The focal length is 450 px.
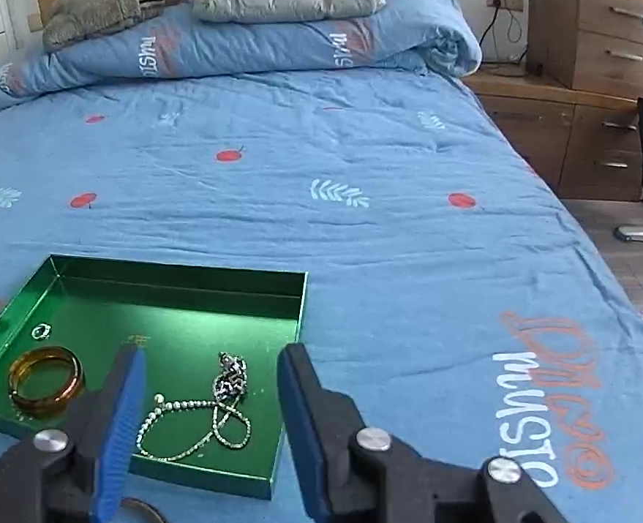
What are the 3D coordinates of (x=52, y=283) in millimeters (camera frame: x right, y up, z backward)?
(-310, -29, -455)

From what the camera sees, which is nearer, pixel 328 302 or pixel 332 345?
pixel 332 345

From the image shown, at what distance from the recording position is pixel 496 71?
145.6 cm

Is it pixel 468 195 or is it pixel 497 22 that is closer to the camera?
pixel 468 195

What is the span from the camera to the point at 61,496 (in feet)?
0.203

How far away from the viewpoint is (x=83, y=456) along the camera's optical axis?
6.8 centimetres

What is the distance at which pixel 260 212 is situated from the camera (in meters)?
0.600

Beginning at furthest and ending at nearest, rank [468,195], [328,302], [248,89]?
[248,89], [468,195], [328,302]

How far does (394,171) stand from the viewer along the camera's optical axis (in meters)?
0.703

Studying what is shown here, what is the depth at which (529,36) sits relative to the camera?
1554 mm

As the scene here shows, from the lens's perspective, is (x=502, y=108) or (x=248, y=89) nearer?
(x=248, y=89)

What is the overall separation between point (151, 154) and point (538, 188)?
688 millimetres

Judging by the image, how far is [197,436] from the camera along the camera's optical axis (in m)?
0.327

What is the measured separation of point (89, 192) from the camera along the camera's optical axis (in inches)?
25.31

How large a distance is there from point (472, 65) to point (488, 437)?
1.174 metres

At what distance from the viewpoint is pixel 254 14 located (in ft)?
3.545

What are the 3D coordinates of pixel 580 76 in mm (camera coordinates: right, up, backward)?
(960, 609, -1305)

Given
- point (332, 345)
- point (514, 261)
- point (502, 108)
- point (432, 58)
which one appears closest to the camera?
point (332, 345)

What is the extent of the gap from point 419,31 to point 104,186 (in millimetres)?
949

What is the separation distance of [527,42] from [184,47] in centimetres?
137.9

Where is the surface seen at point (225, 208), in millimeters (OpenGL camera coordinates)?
(-131, 73, -604)

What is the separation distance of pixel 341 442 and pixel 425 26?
127.7 centimetres

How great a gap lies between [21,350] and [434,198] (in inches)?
22.15
